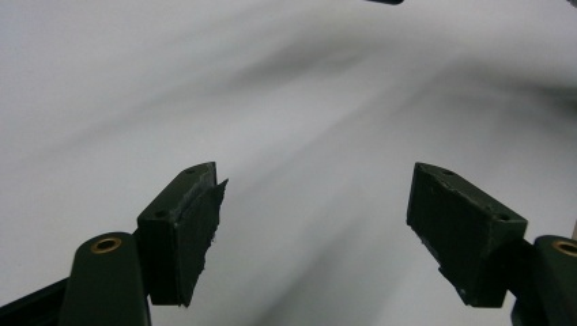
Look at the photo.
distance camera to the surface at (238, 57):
263 millimeters
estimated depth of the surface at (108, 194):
173 millimeters
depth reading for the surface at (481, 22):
343 millimeters
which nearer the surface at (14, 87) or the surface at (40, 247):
The surface at (40, 247)
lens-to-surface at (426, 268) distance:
163 millimeters
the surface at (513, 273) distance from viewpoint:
69 millimeters
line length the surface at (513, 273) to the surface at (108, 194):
190 millimeters
